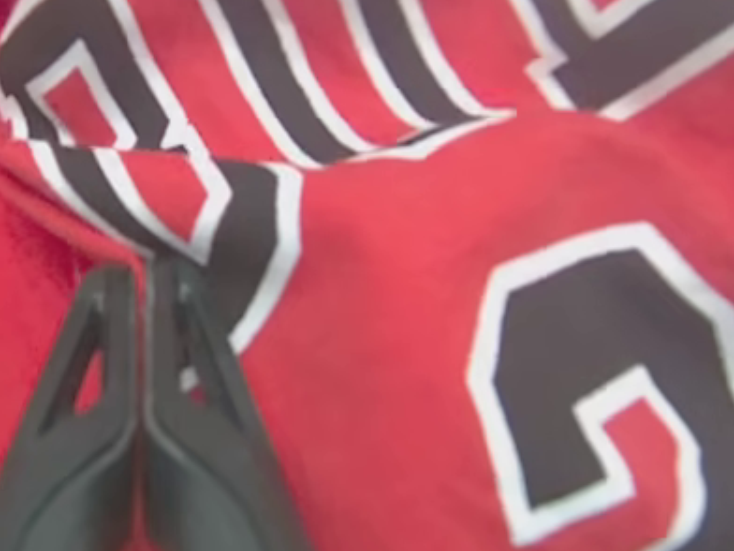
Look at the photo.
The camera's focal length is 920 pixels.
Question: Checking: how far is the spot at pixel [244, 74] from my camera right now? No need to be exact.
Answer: 0.12 m

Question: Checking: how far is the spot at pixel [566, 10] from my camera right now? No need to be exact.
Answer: 0.13 m

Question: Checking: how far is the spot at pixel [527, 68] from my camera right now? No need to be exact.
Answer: 0.13 m

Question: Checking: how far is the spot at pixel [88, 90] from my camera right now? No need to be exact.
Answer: 0.11 m

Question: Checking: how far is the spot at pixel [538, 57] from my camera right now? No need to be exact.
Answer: 0.13 m

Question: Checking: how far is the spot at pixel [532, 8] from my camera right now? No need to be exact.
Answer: 0.13 m

